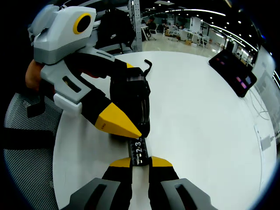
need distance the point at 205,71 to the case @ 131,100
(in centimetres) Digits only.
33.1
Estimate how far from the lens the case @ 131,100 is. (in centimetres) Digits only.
10.4
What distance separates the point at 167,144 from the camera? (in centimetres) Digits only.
13.7
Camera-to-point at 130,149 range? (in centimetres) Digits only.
12.0
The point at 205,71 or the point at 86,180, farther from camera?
point at 205,71
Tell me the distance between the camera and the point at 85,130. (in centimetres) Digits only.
15.9
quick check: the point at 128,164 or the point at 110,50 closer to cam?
point at 128,164
